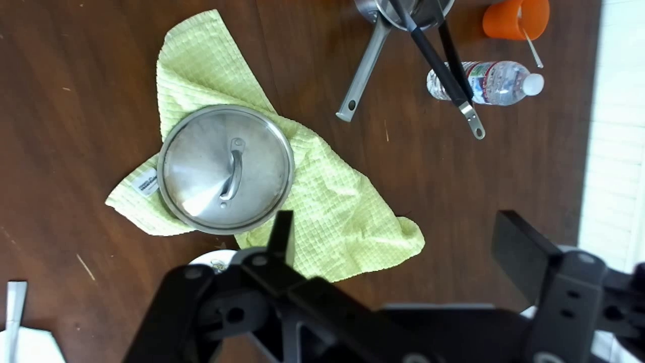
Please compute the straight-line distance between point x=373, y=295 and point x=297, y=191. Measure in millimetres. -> Approximately 294mm.
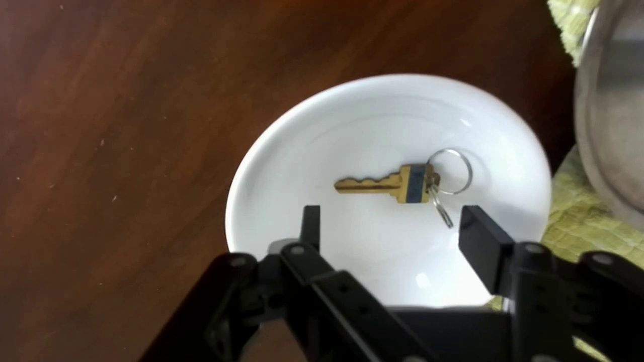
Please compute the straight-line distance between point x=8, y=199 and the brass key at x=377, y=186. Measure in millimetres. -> Approximately 176mm.
